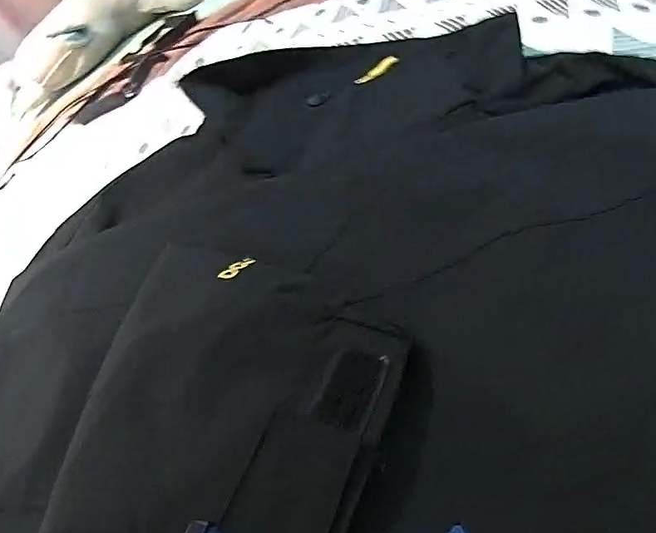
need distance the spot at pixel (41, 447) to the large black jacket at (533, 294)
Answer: ~24.6 centimeters.
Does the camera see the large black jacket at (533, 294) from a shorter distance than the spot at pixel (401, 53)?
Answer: Yep.
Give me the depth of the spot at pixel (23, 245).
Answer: ~46.6 centimeters.
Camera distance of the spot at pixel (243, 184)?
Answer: ~30.9 centimeters.
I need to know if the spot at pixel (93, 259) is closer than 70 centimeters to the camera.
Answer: Yep.
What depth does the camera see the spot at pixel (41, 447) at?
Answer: ~23.1 centimeters.
